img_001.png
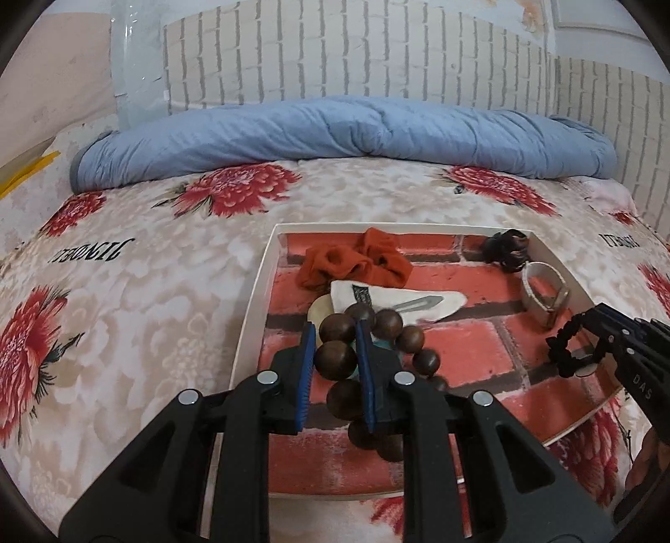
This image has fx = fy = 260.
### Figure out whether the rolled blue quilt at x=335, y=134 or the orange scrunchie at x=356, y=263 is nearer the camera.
orange scrunchie

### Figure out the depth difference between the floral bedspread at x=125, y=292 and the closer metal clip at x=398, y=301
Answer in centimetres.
3.7

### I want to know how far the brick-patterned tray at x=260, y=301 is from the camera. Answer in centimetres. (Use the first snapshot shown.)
19.4

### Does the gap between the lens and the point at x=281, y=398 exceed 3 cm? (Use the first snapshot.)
Yes.

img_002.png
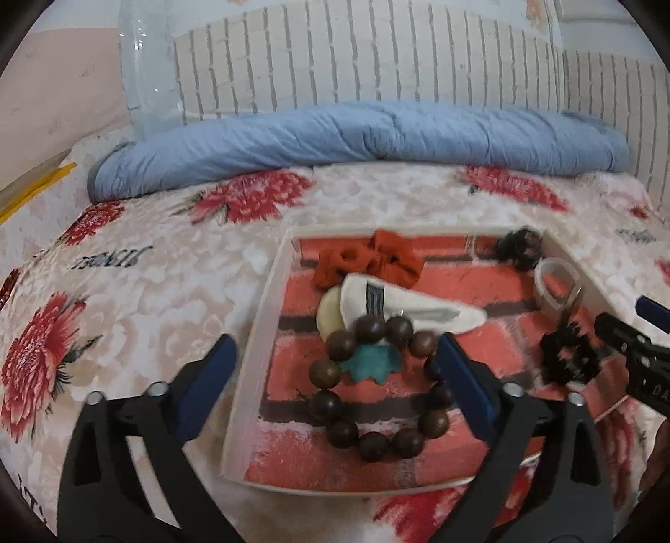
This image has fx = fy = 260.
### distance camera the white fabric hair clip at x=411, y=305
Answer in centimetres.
18.1

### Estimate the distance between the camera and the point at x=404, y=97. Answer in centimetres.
83.4

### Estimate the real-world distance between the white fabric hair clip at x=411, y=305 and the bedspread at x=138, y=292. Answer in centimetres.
30.4

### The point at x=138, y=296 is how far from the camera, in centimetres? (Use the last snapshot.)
24.3

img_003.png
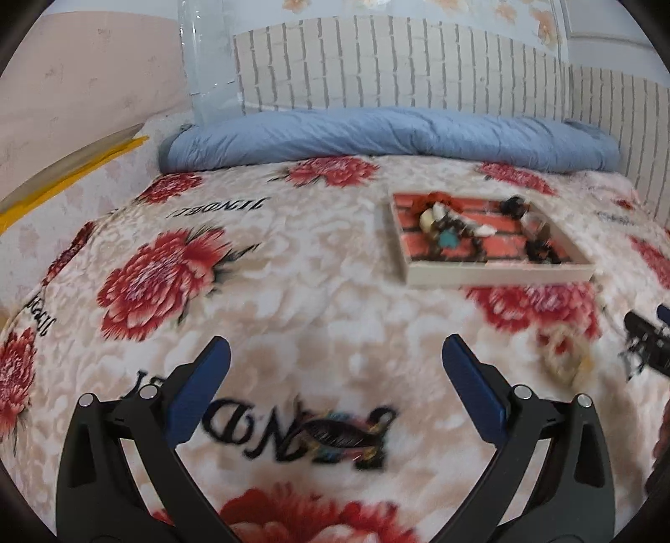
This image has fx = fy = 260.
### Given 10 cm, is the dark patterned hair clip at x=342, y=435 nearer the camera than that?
No.

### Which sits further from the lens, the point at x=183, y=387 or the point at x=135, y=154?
point at x=135, y=154

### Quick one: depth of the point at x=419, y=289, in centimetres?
29.4

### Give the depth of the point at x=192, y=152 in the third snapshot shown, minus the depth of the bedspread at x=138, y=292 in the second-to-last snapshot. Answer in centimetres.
52.9

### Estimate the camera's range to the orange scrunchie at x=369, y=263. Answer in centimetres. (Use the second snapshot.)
19.2

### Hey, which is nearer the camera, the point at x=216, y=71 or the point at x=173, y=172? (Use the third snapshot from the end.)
point at x=173, y=172

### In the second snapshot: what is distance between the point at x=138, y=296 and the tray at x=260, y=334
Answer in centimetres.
19.7

